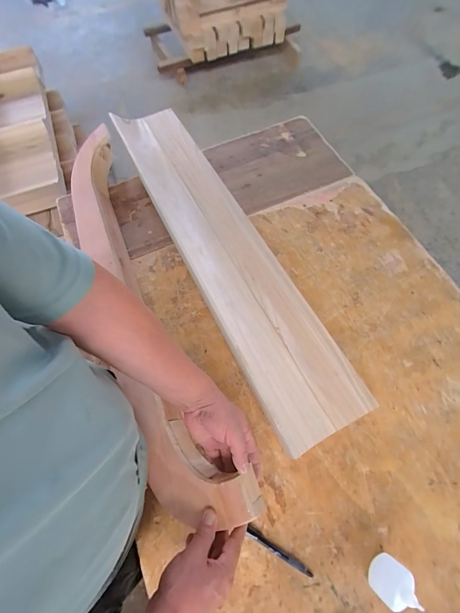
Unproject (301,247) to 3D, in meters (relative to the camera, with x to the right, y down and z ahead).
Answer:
(0.165, -0.135, 0.680)

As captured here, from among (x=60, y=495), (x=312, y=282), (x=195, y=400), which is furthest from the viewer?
(x=312, y=282)

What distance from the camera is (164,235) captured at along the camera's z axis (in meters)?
0.71

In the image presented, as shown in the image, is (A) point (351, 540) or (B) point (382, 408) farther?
(B) point (382, 408)

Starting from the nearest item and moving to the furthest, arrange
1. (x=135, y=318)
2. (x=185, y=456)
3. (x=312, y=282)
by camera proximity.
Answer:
1. (x=135, y=318)
2. (x=185, y=456)
3. (x=312, y=282)

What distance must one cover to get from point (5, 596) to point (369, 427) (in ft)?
1.68

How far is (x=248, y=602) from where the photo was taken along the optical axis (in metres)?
0.43

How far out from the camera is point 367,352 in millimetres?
577

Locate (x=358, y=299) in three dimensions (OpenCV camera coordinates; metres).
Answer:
(0.271, -0.014, 0.625)

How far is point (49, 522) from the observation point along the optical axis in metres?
0.19

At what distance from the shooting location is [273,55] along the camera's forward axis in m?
1.86

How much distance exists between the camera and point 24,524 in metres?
0.17

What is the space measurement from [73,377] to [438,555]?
1.867 feet

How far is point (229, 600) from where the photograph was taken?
427 millimetres

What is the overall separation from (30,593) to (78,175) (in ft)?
2.66

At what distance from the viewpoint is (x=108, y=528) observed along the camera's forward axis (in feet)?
0.82

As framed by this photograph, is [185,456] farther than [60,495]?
Yes

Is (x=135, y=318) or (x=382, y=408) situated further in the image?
(x=382, y=408)

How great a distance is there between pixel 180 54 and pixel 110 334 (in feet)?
6.50

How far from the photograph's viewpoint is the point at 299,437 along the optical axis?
0.45 metres

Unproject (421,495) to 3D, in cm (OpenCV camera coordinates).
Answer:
(30.5, 30.1, 47.3)

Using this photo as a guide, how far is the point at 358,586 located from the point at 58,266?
58.1 centimetres

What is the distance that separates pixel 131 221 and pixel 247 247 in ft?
1.01
